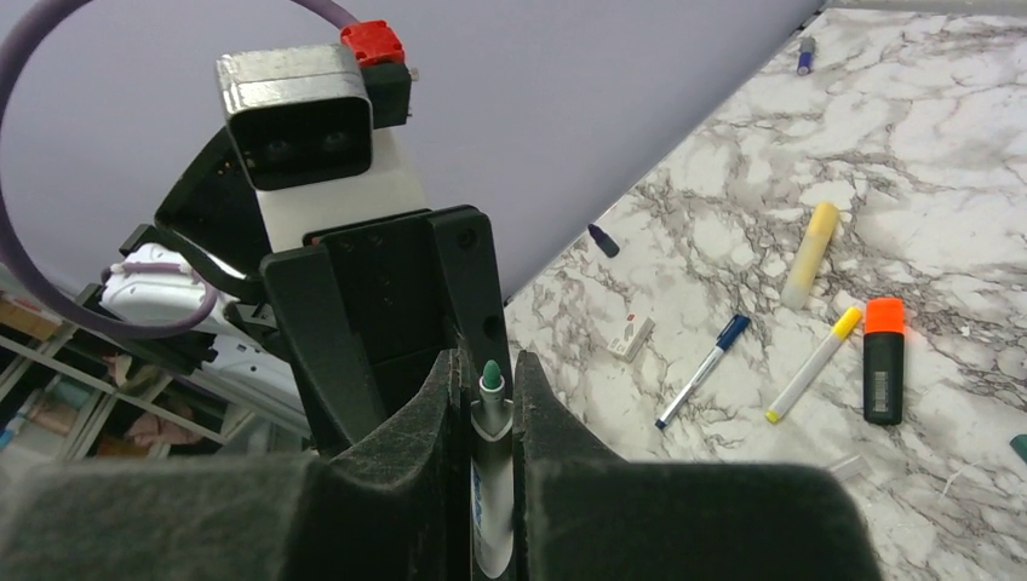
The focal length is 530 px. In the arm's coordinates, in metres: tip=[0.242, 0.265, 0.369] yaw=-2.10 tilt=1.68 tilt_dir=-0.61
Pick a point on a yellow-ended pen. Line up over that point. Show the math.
Yellow-ended pen: pixel (843, 327)
Going straight down, the gripper lands: below the image
Gap right in the image ~ 0.098 m
Gap up in the image ~ 0.217 m
Image right, in the arm's axes = (cos(yaw), sin(yaw)) = (cos(-2.10), sin(-2.10)) = (-0.505, -0.863)
Image up, in the arm's axes = (-sin(yaw), cos(yaw)) = (0.863, -0.505)
Move = gap right * image right + gap up * image up = 0.098 * (-0.505, -0.863) + 0.217 * (0.863, -0.505) = (0.138, -0.194) m
New position = tip + move = (0.242, 0.265) + (0.138, -0.194) = (0.380, 0.071) m
Length of the move = sqrt(0.138**2 + (-0.194)**2) = 0.238 m
Lined up already (within 0.02 m)? 0.238 >= 0.02, so no
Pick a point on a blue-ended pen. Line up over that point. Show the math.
Blue-ended pen: pixel (739, 321)
Going straight down, the gripper lands: below the image
Gap right in the image ~ 0.022 m
Gap up in the image ~ 0.273 m
Image right, in the arm's axes = (cos(yaw), sin(yaw)) = (cos(-2.10), sin(-2.10)) = (-0.505, -0.863)
Image up, in the arm's axes = (-sin(yaw), cos(yaw)) = (0.863, -0.505)
Move = gap right * image right + gap up * image up = 0.022 * (-0.505, -0.863) + 0.273 * (0.863, -0.505) = (0.224, -0.157) m
New position = tip + move = (0.242, 0.265) + (0.224, -0.157) = (0.466, 0.108) m
Length of the move = sqrt(0.224**2 + (-0.157)**2) = 0.274 m
Lined up already (within 0.02 m)? 0.274 >= 0.02, so no
